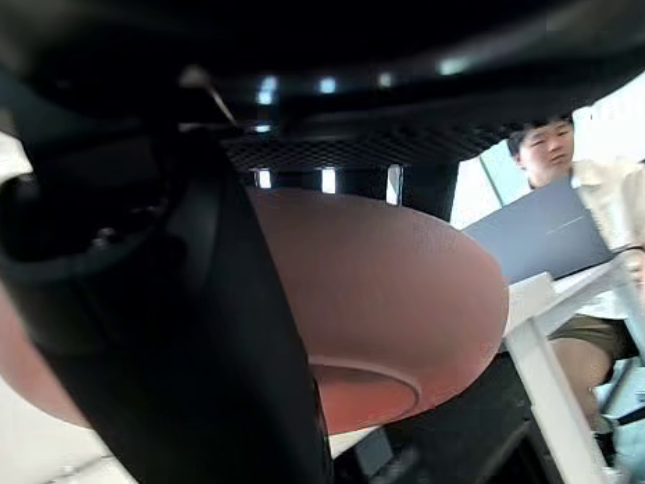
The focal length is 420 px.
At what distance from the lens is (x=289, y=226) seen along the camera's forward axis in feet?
0.291

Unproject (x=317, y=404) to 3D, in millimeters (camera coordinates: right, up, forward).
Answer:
(-1, -29, 73)

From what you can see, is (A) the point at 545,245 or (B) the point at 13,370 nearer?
(B) the point at 13,370

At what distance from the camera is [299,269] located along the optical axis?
85mm

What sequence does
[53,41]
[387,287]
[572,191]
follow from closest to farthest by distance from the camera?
[53,41] < [387,287] < [572,191]

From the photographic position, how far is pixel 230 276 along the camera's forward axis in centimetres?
5.5

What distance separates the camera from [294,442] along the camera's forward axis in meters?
0.065

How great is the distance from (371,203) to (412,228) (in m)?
0.011

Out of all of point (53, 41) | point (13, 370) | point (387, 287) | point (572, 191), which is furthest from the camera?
point (572, 191)

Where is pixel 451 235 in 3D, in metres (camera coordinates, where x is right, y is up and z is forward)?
(0.031, 0.001, 0.100)

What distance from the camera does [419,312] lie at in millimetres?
93

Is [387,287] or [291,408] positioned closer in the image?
[291,408]

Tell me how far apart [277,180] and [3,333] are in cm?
8.0

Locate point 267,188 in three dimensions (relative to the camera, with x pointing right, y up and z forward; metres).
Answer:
(-0.013, 0.012, 0.099)

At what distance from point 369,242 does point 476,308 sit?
0.035m

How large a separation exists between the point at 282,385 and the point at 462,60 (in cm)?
5.0

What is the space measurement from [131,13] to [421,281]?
2.78 inches

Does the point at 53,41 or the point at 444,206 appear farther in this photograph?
the point at 444,206

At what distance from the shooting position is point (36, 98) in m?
0.053

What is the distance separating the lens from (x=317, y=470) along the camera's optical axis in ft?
0.234

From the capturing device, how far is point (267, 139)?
6.8cm

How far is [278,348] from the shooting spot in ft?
0.204
